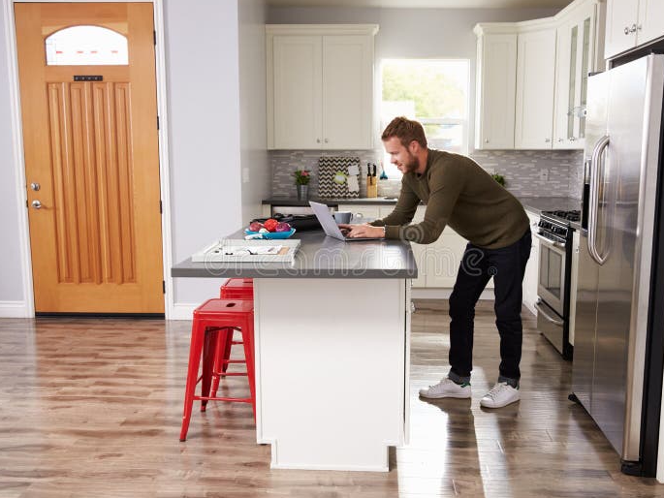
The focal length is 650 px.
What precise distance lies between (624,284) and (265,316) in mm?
1462

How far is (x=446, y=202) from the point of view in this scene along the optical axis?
9.23ft

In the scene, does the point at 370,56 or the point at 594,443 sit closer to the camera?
the point at 594,443

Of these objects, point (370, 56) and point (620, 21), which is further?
point (370, 56)

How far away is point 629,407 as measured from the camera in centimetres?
260

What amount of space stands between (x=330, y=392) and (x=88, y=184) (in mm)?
3253

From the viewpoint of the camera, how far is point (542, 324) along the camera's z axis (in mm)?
4491

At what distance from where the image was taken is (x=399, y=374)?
2.61 m

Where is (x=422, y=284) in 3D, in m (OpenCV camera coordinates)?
(0.81, 0.32, 5.81)

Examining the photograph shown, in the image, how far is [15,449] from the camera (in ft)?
9.63

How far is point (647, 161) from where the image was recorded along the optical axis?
2.41 metres

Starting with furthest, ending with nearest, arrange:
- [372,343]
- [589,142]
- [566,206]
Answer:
[566,206] > [589,142] > [372,343]

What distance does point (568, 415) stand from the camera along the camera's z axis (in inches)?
127

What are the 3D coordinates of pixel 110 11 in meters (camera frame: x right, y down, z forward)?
(-1.62, -1.75, 4.84)

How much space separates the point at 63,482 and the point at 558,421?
2.24 m

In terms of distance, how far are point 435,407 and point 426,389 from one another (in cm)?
16

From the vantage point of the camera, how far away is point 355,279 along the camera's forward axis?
8.43ft

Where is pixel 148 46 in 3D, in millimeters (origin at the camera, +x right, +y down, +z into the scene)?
(-1354, -1495, 4863)

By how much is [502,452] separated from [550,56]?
11.9 ft

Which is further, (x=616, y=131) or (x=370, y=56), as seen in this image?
(x=370, y=56)

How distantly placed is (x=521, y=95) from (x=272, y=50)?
7.27 ft

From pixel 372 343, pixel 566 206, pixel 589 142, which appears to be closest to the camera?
pixel 372 343

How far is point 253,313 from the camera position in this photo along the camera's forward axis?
2859 mm
